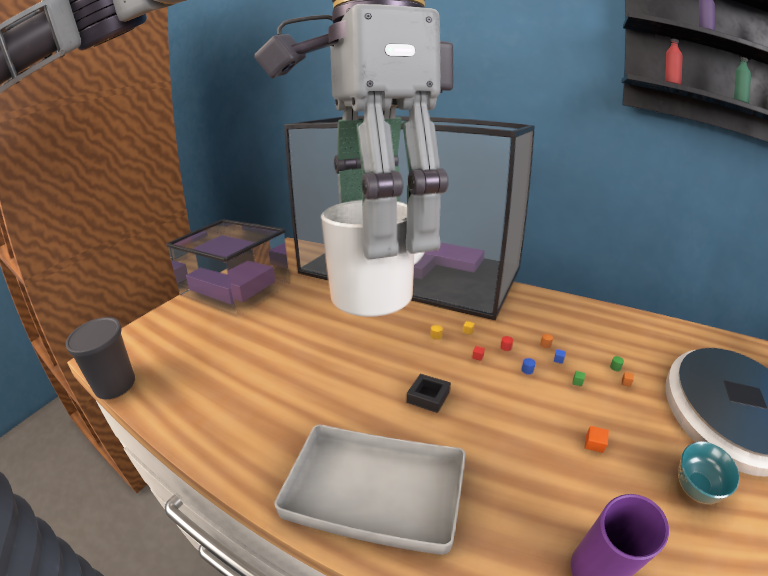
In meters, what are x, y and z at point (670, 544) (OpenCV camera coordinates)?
(0.340, 0.305, 0.308)

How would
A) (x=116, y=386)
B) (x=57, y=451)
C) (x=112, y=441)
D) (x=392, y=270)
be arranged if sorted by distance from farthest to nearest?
(x=57, y=451)
(x=112, y=441)
(x=116, y=386)
(x=392, y=270)

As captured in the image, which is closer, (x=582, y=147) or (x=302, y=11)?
(x=582, y=147)

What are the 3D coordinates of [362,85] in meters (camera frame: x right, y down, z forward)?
(-0.012, -0.118, 0.208)

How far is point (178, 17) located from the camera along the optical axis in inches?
66.52

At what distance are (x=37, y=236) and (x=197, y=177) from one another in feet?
4.683

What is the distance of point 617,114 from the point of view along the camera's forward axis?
1.051 m

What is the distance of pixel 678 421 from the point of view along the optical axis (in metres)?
0.479

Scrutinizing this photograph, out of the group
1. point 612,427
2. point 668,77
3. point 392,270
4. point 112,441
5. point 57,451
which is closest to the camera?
point 392,270

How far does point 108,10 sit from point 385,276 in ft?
1.527

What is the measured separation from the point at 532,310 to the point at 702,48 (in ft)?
3.301

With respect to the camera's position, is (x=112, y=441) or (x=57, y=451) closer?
(x=112, y=441)

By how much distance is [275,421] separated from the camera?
1.753 feet

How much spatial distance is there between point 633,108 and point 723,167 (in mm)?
377

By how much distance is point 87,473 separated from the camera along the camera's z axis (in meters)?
1.271

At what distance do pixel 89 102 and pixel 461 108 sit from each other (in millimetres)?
1243

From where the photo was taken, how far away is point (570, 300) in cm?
83.5

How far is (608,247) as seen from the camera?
4.111 ft

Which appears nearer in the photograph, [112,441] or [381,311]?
[381,311]

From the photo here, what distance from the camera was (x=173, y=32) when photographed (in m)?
1.752

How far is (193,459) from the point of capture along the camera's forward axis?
1.508 feet

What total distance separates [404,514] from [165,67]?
1411 millimetres

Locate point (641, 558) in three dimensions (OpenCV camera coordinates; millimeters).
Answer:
(225, 237, 234)
